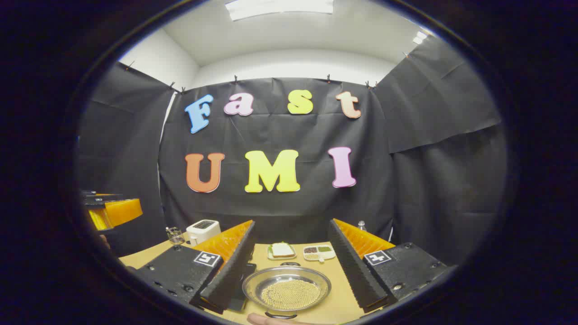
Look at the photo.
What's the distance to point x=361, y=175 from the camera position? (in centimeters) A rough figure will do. 94 centimeters
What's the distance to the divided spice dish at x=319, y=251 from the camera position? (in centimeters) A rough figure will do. 62 centimeters
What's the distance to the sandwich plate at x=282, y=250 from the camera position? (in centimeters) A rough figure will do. 61 centimeters
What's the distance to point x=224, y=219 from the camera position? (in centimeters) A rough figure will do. 84 centimeters
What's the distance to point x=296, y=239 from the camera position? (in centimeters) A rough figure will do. 85 centimeters
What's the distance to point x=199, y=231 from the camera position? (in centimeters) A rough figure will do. 52 centimeters
